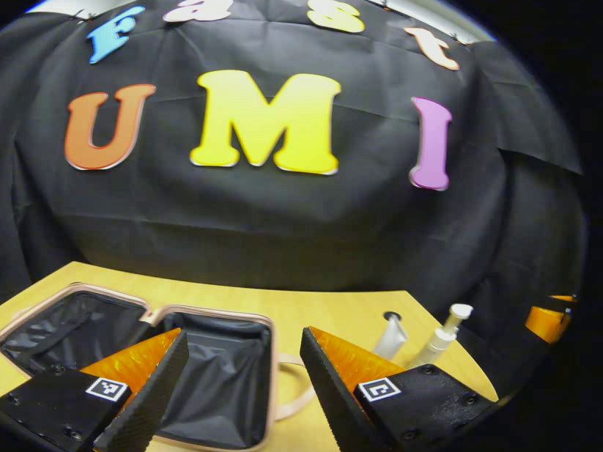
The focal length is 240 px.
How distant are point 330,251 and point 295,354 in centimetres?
30.0

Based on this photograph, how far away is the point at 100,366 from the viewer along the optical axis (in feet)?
0.183

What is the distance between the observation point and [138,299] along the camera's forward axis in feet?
1.117

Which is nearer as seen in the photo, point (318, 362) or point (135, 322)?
point (318, 362)

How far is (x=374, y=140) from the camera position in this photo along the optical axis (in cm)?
52.8

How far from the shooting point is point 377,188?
0.558m

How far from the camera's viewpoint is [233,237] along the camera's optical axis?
0.537 meters

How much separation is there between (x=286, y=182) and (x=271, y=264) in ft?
0.755

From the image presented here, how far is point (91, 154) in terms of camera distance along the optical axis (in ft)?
1.349

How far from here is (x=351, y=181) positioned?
0.544 metres

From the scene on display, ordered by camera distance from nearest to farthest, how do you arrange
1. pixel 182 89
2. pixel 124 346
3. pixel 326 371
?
1. pixel 326 371
2. pixel 124 346
3. pixel 182 89

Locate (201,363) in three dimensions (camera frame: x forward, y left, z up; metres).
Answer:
(0.293, 0.150, -0.260)

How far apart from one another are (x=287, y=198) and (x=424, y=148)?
42.2 centimetres

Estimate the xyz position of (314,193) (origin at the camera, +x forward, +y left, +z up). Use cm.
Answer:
(53.8, -3.3, 8.7)

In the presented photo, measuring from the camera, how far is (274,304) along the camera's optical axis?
0.526 meters

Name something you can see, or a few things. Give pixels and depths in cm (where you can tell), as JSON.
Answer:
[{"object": "white tube", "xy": [390, 337]}, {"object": "white pump bottle", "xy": [438, 337]}, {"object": "pink suitcase", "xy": [269, 377], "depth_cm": 25.4}]

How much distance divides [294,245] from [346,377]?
1.599 feet

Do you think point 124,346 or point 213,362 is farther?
point 213,362
